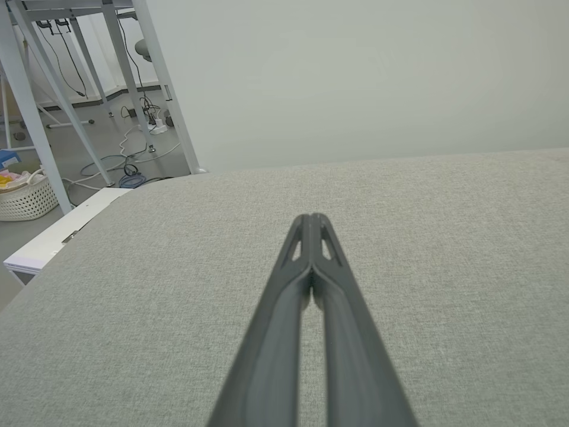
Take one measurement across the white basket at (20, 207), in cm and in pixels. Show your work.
Actual size ≈ 12.7 cm
Endpoints: (11, 189), (27, 219)
Size in the image = √((27 − 11)² + (219 − 189)²) = 34 px
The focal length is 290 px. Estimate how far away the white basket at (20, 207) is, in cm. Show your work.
Distance = focal length × actual size / size in the image = 290 × 12.7 / 34 = 108.3 cm
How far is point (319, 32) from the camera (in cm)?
56.0
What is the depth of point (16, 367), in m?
0.231
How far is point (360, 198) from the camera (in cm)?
35.8
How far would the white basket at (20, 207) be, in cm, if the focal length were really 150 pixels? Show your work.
Distance = focal length × actual size / size in the image = 150 × 12.7 / 34 = 56.0 cm
